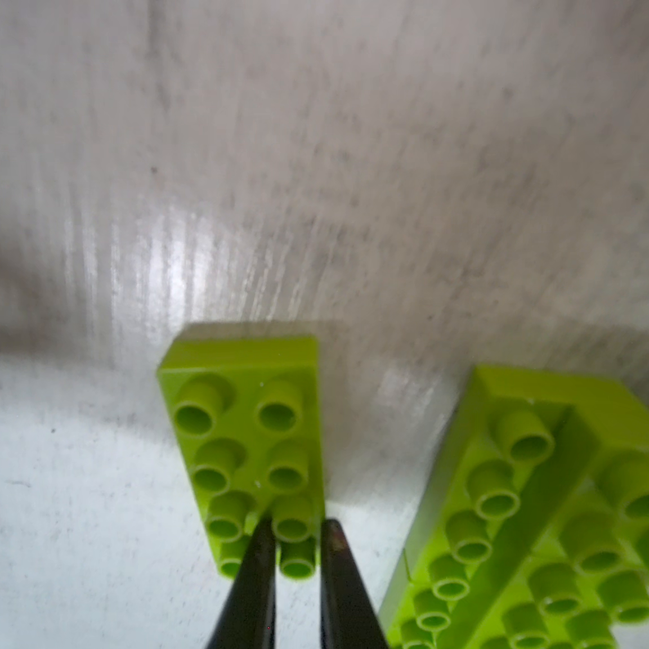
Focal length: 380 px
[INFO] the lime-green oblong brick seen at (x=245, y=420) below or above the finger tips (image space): Above.
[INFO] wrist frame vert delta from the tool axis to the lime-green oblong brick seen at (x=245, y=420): 1.4 in up.
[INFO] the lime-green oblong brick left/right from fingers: 0.5 in to the left.
